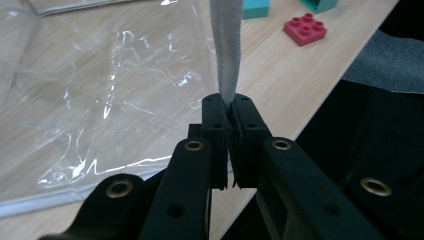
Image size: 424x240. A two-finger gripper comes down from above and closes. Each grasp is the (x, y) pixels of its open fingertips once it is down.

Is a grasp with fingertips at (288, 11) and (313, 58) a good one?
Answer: Yes

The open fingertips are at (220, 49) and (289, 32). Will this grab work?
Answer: No

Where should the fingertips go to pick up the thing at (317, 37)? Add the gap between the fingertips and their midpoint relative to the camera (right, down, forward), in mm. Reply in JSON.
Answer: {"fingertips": [[284, 14], [324, 53]], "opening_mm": 70, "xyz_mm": [97, -94, 231]}

